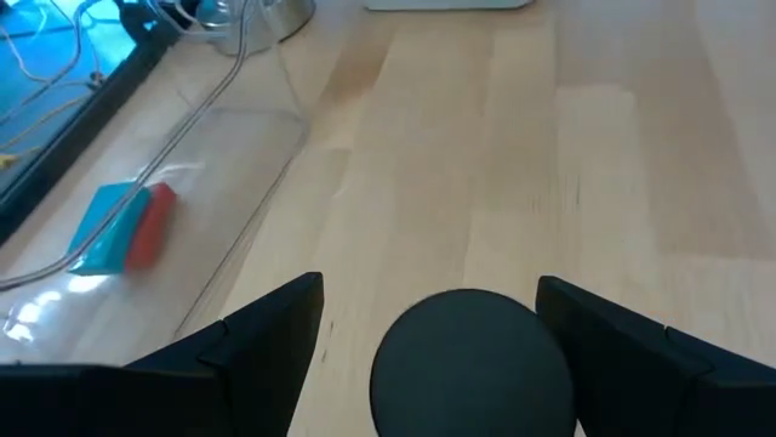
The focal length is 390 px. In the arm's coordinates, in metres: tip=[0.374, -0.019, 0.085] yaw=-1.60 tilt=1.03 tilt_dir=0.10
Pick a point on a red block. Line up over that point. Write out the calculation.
Red block: pixel (143, 253)
Going straight down, the gripper lands at: (455, 385)
Offset right in the picture ≈ -0.201 m
Offset up in the picture ≈ 0.093 m
Picture right, in the arm's axes = (cos(yaw), sin(yaw)) = (cos(-1.60), sin(-1.60)) = (-0.029, -1.000)
Picture up, in the arm's axes = (-sin(yaw), cos(yaw)) = (1.000, -0.029)
Move = offset right · picture right + offset up · picture up = -0.201 · (-0.029, -1.000) + 0.093 · (1.000, -0.029) = (0.099, 0.198) m
New position = tip + move = (0.374, -0.019) + (0.099, 0.198) = (0.473, 0.179) m
Distance to move = √(0.099² + 0.198²) = 0.221 m
Lined up already (within 0.02 m)? 0.221 ≥ 0.02, so no
